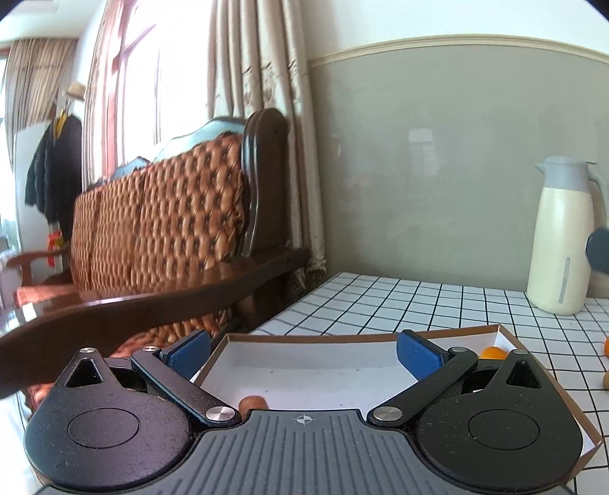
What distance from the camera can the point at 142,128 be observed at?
1.239 meters

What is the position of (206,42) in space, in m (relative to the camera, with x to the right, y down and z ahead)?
(-0.303, -0.686, 0.644)

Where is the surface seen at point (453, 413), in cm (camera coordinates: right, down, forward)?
(3.7, 3.7, 5.6)

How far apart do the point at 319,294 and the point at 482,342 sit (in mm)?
326

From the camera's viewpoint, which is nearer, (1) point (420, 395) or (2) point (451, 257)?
(1) point (420, 395)

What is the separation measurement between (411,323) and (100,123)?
1.927 metres

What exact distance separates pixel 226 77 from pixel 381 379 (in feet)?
2.621

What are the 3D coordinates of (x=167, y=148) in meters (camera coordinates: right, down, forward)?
(-0.446, -0.374, 0.795)

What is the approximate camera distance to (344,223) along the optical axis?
0.680 metres

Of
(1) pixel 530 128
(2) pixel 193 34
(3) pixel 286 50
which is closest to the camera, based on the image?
(1) pixel 530 128

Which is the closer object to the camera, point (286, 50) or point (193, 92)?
point (286, 50)

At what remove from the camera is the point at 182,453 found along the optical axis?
45mm

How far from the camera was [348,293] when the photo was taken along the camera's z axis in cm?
54.1

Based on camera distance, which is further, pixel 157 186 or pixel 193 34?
pixel 193 34

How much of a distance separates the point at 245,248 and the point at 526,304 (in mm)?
568

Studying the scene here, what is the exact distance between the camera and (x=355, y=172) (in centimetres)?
63.3

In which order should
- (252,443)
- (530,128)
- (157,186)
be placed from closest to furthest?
1. (252,443)
2. (530,128)
3. (157,186)

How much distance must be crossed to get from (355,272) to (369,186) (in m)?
0.211

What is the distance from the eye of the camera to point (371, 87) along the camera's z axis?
556 millimetres

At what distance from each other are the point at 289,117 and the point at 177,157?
1.104 ft

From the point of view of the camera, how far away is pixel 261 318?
56.6 centimetres

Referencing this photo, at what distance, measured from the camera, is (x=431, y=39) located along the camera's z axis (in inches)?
17.48

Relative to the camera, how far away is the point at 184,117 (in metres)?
1.032
